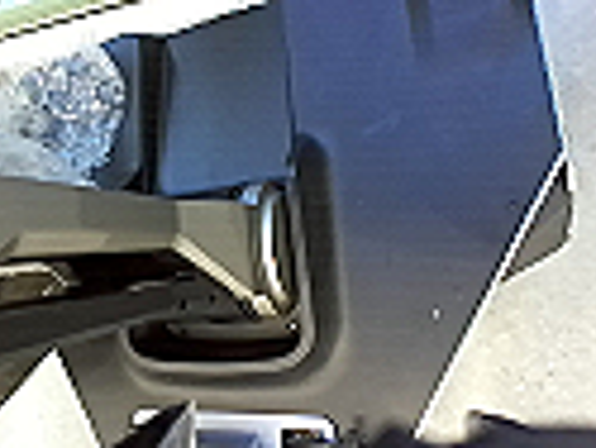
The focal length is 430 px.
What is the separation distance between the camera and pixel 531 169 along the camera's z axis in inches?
14.32

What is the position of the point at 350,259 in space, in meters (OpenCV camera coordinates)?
(0.046, 0.032, 0.389)

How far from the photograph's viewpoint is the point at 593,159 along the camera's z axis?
0.607 metres

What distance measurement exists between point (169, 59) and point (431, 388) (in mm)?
452

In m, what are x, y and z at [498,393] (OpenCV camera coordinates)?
(0.284, 0.242, 0.633)

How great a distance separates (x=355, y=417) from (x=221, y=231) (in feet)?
0.665

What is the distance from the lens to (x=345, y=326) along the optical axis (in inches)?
15.08

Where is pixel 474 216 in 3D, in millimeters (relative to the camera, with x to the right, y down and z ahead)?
(147, -6, 371)

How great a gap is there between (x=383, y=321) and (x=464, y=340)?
0.213 ft

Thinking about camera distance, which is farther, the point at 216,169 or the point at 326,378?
the point at 216,169

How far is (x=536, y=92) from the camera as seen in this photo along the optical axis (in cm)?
36.9

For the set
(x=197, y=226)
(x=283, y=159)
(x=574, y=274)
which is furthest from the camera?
(x=574, y=274)

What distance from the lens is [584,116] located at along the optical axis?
0.610m

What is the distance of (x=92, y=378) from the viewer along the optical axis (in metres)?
0.480

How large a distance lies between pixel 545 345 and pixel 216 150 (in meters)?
0.521

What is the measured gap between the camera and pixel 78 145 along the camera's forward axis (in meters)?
0.482

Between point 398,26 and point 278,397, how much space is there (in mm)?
361

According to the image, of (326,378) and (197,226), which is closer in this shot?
(197,226)

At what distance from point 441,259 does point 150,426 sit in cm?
31.2

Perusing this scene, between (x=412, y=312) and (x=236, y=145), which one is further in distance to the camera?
(x=236, y=145)

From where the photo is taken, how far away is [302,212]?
406mm

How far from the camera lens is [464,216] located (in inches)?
14.68

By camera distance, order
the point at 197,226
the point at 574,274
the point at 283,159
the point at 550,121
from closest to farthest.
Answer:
the point at 197,226
the point at 550,121
the point at 283,159
the point at 574,274
